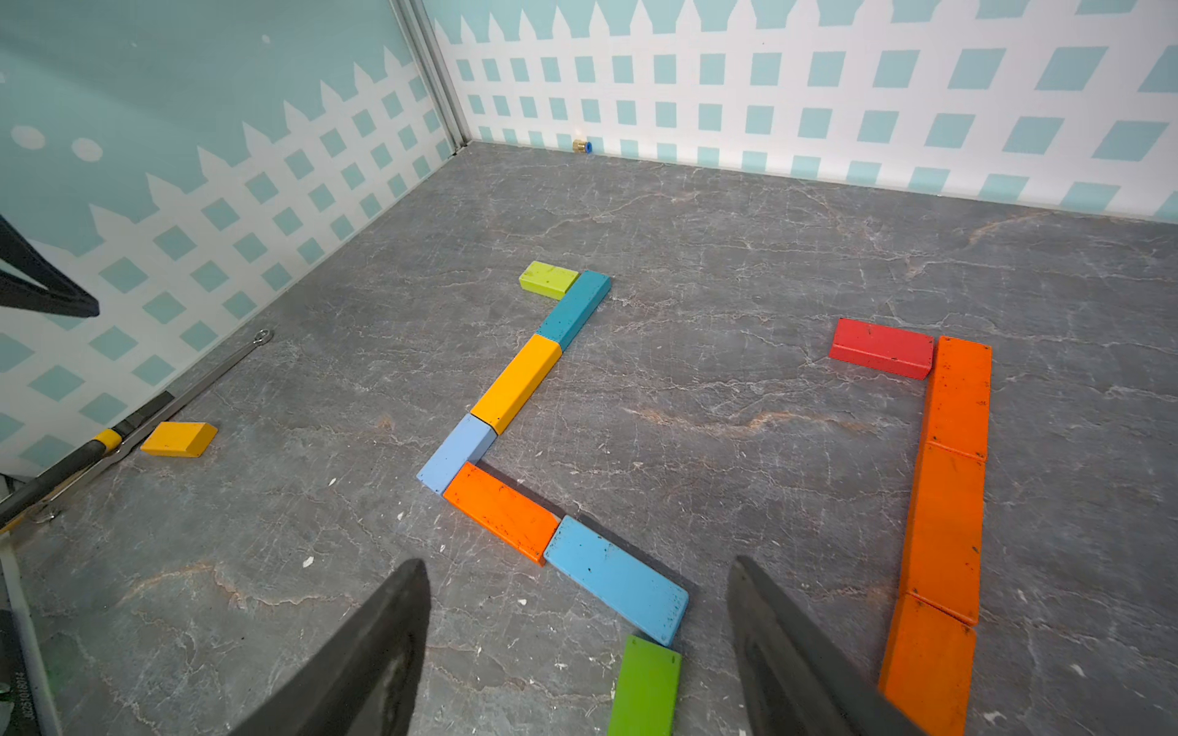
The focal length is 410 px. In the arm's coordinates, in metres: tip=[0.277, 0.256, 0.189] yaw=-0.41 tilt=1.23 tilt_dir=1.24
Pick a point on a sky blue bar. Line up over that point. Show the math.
Sky blue bar: at (632, 589)
Where the gripper would land: (645, 691)
Gap right in the picture ~ -0.003 m
Gap up in the picture ~ 0.044 m
Picture right, in the arm's axes = (cos(yaw), sin(yaw)) = (cos(-0.41), sin(-0.41)) = (0.917, -0.399)
Picture up, in the arm's axes = (-sin(yaw), cos(yaw)) = (0.399, 0.917)
Move = gap right * picture right + gap up * picture up = -0.003 * (0.917, -0.399) + 0.044 * (0.399, 0.917) = (0.015, 0.042) m
Goal = tip + move = (0.277, 0.256) + (0.015, 0.042) = (0.292, 0.298) m
Length of the move = sqrt(0.015**2 + 0.042**2) = 0.045 m
Lined up before moving (within 0.02 m)? 0.045 >= 0.02, so no
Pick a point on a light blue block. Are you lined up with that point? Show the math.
Light blue block: at (586, 292)
Where the gripper would land: (645, 691)
Gap right in the picture ~ -0.027 m
Gap up in the picture ~ 0.289 m
Picture right, in the arm's axes = (cos(yaw), sin(yaw)) = (cos(-0.41), sin(-0.41)) = (0.917, -0.399)
Picture up, in the arm's axes = (-sin(yaw), cos(yaw)) = (0.399, 0.917)
Move = gap right * picture right + gap up * picture up = -0.027 * (0.917, -0.399) + 0.289 * (0.399, 0.917) = (0.091, 0.276) m
Goal = tip + move = (0.277, 0.256) + (0.091, 0.276) = (0.368, 0.532) m
Length of the move = sqrt(0.091**2 + 0.276**2) = 0.291 m
Lined up (within 0.02 m)? 0.291 >= 0.02, so no
